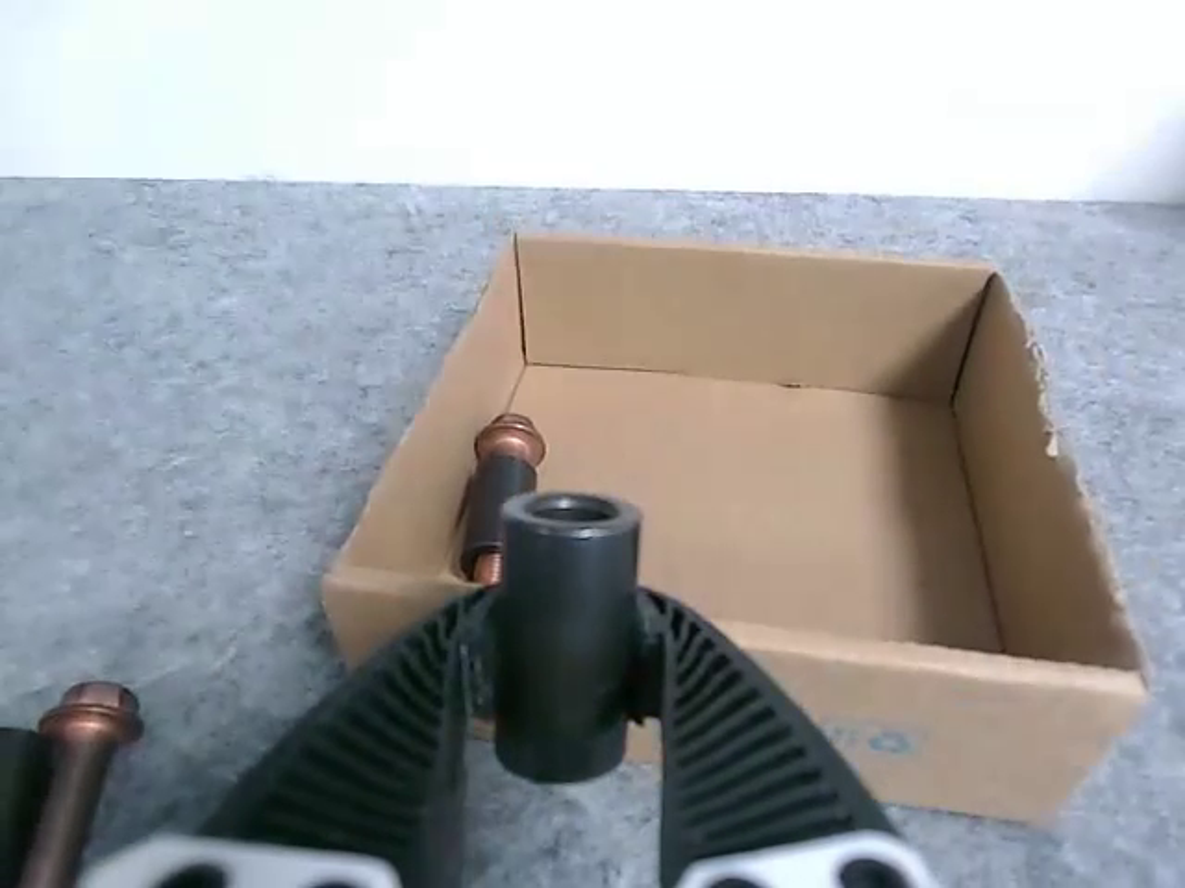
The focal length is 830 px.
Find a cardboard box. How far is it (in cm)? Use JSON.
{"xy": [1037, 502], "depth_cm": 20.0}
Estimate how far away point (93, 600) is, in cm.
22.0
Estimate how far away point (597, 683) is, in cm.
11.5
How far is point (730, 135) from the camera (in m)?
0.395
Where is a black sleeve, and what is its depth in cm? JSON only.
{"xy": [565, 631], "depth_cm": 11.2}
